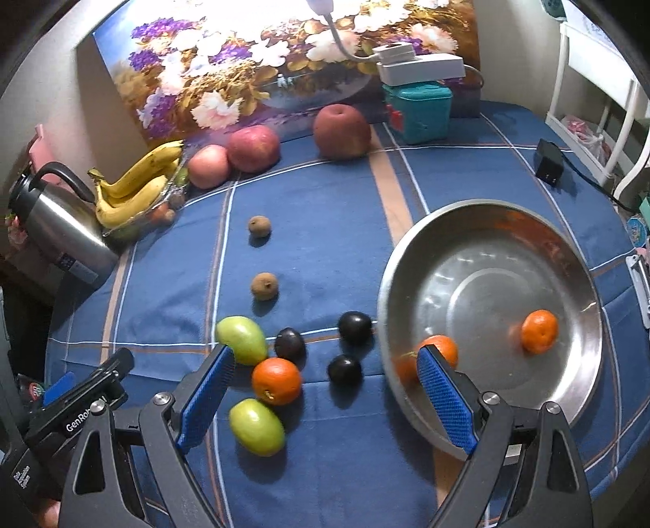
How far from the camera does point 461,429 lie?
63 mm

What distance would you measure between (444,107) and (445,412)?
1.118 feet

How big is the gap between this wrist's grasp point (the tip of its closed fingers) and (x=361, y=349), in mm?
80

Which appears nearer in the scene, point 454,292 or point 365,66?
point 454,292

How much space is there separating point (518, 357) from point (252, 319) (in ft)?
0.828

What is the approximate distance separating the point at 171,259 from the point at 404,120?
0.369 metres

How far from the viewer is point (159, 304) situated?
27.1 cm

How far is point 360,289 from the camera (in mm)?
223

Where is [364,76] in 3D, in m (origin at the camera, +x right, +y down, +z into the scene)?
(0.059, -0.299, 0.275)

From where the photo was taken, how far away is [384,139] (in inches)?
12.37

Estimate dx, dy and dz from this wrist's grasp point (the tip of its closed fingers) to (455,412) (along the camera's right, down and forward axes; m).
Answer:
(0.045, 0.011, -0.059)

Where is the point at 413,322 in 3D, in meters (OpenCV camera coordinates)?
(0.075, 0.036, 0.198)

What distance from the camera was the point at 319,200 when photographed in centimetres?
28.1

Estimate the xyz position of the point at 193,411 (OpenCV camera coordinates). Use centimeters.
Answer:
(-4.4, 4.5, 6.7)

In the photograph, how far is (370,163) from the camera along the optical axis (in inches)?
11.47

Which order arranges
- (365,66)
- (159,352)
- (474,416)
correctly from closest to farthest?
1. (474,416)
2. (159,352)
3. (365,66)

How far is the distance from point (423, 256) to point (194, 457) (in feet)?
0.974

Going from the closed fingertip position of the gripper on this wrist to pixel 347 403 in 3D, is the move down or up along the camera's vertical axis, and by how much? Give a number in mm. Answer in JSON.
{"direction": "down", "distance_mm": 63}

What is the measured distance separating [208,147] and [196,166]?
0.037m

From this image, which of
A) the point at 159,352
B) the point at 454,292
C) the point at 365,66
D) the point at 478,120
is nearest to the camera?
the point at 454,292

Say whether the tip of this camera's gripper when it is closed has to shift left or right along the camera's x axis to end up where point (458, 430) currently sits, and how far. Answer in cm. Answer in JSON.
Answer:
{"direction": "right", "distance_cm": 4.5}

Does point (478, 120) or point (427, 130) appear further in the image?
point (478, 120)

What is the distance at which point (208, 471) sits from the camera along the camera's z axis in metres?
0.170

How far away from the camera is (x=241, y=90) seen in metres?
0.281

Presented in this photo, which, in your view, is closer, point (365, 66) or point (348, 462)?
point (348, 462)

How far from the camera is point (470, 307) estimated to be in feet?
0.636

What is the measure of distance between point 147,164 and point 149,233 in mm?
120
